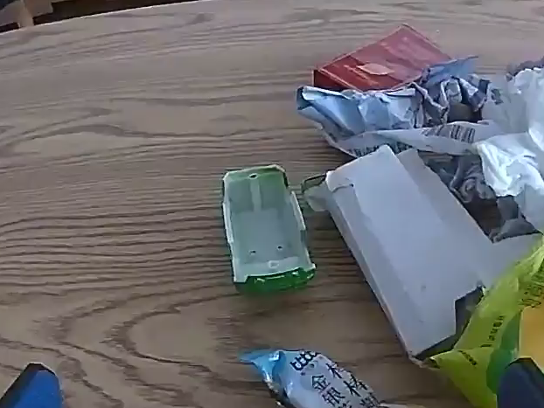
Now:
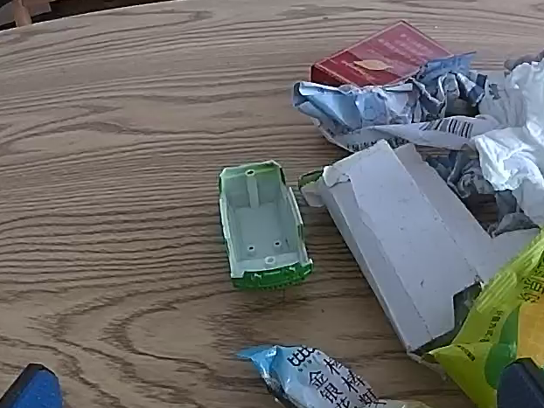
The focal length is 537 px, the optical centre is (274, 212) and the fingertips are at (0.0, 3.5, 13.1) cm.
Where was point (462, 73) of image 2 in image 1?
[464, 78]
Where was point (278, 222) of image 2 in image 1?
[281, 226]
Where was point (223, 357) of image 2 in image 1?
[225, 361]
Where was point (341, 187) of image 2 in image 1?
[344, 192]
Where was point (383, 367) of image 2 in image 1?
[385, 371]
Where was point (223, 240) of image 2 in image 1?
[226, 243]
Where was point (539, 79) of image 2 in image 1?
[541, 85]
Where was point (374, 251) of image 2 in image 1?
[377, 255]
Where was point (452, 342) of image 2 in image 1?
[454, 347]
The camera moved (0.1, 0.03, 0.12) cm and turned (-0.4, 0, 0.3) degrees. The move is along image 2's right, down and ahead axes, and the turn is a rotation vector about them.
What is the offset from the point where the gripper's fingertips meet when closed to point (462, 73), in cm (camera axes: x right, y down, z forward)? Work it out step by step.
Same point in image 1: (464, 78)
Lens distortion: too large to triangulate
Depth by eye: about 30.9 cm
Right of the camera: about 11.6 cm
Down from the camera: about -8.6 cm
Offset = (right, down, depth) - fingertips = (11.6, -8.6, 30.9) - (0.0, 3.5, 13.1) = (11.6, -12.1, 17.8) cm
Between the fingers? no
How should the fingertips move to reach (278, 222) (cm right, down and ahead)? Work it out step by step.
Same point in image 1: (281, 226)
Lens distortion: small
With the camera's turn undone = (281, 226) rotated by (0.4, 0, -0.3) degrees = (281, 222)
Shift in x = 281 - 278 = 3 px, too small to triangulate
Depth by eye: about 24.0 cm
Right of the camera = (x - centre x) * depth / focal length = (278 - 274) * 24.0 / 537 = 0.2 cm
Down from the camera = (y - centre y) * depth / focal length = (222 - 212) * 24.0 / 537 = 0.4 cm
Offset = (right, down, depth) - fingertips = (0.2, 0.4, 24.0) - (0.0, 3.5, 13.1) = (0.2, -3.1, 10.9) cm
Between the fingers? no
